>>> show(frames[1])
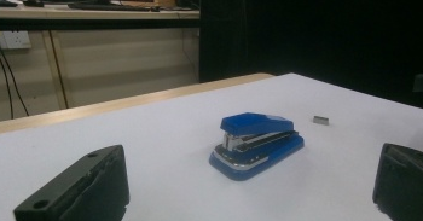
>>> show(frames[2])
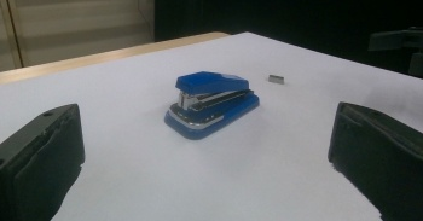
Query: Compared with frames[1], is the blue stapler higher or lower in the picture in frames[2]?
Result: higher
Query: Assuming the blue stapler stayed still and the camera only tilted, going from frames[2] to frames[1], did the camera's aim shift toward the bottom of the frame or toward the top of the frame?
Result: toward the top of the frame
